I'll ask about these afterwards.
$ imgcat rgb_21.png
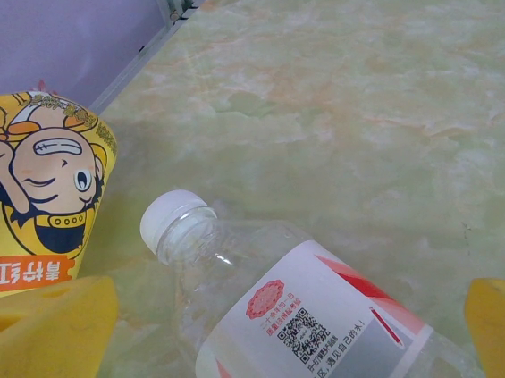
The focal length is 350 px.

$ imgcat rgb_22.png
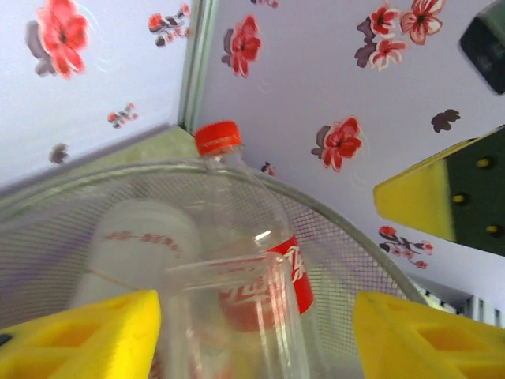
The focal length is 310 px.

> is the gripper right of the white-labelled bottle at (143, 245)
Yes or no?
Yes.
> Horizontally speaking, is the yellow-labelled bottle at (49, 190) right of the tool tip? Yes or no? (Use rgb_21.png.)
No.
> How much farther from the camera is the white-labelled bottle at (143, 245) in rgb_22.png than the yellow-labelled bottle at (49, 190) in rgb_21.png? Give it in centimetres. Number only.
2.2
